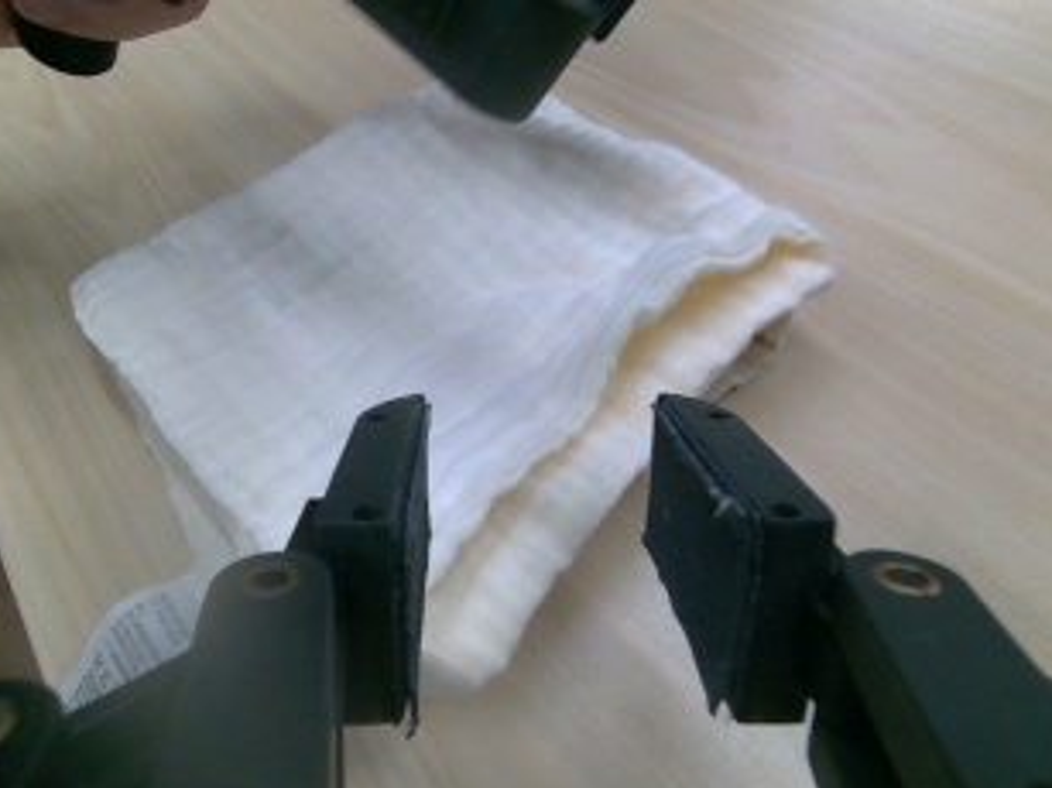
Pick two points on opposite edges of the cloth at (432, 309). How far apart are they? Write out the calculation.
Physical span ≈ 14.7 cm
Endpoints: (200, 577), (593, 124)
Span in pixels = √((593 − 200)² + (577 − 124)²) = 600 px
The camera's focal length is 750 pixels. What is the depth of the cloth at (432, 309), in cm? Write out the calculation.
Depth = focal length × physical span / span in pixels = 750 × 14.7 / 600 = 18.4 cm
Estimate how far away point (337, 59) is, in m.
0.28
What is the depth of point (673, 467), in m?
0.09
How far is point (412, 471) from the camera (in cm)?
8.4
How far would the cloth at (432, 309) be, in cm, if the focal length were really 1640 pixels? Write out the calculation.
Depth = focal length × physical span / span in pixels = 1640 × 14.7 / 600 = 40.2 cm
